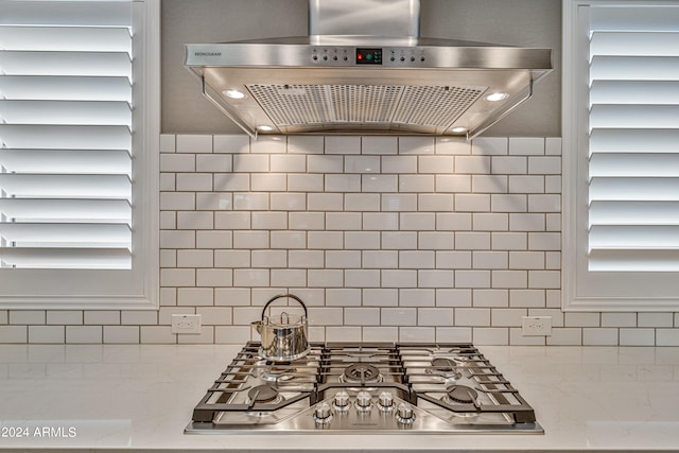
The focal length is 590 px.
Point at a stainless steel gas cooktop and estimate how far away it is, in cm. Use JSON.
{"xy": [366, 393], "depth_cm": 164.7}
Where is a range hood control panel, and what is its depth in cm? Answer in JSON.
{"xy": [369, 57], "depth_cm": 156.5}
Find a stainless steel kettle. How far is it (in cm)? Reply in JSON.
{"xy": [283, 333], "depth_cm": 191.1}
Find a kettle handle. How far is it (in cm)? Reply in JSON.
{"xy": [281, 296], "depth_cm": 212.6}
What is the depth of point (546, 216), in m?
2.255
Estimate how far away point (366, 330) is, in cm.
226.4
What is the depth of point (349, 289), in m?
2.265
